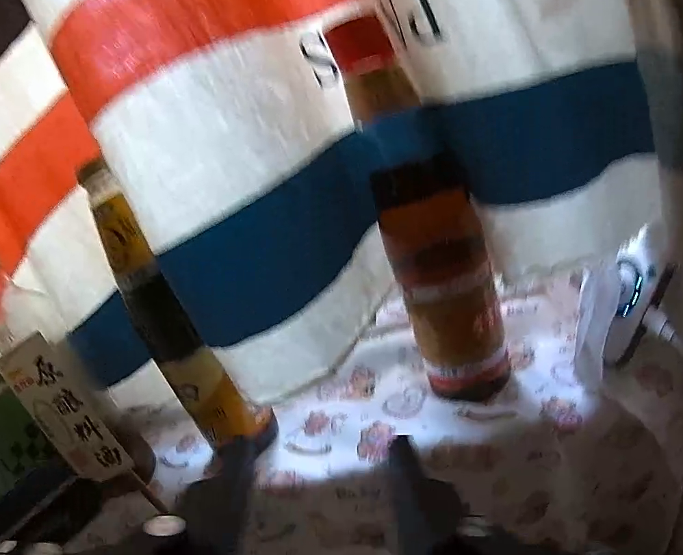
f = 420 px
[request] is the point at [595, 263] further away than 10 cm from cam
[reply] Yes.
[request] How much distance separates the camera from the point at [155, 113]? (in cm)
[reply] 17.4
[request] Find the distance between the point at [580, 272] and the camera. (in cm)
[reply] 26.4
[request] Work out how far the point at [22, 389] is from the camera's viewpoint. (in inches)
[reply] 9.9
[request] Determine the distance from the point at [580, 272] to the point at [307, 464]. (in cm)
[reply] 23.7
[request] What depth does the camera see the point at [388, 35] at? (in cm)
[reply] 21.1
